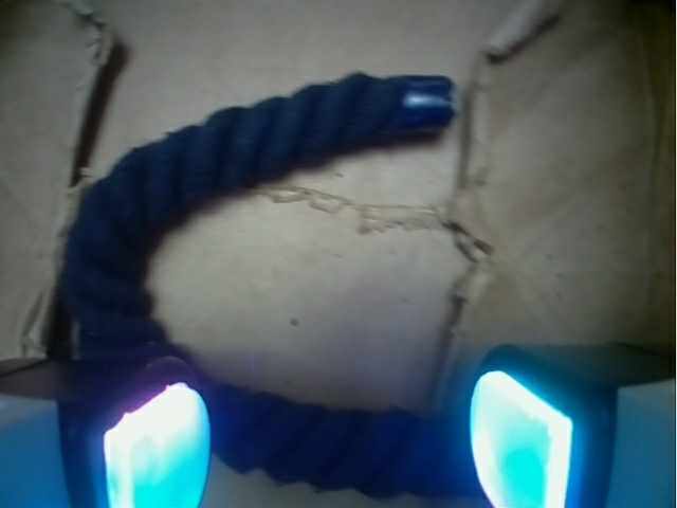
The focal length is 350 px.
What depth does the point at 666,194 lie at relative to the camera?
0.08 m

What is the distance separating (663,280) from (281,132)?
0.11 meters

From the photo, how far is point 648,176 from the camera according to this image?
8.4cm

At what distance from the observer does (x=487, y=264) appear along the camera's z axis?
8.8cm

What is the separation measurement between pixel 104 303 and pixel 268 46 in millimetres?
78

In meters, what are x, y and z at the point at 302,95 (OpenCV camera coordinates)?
(-0.005, -0.037, 0.078)

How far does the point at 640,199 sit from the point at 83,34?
159 millimetres

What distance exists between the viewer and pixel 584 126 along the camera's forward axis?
8.4 cm

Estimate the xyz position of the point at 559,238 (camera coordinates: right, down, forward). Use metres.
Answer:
(0.062, -0.005, 0.088)

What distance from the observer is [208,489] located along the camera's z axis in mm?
93

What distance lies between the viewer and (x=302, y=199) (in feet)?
0.30

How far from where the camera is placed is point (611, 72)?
0.08 metres

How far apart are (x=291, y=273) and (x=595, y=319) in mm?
82

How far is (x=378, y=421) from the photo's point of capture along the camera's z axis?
7.8 cm

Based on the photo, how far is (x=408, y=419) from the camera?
7.9 centimetres

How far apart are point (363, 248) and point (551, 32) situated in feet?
0.23

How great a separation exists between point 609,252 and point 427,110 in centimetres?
6.3

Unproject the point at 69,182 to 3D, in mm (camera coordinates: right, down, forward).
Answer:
(-68, -20, 89)
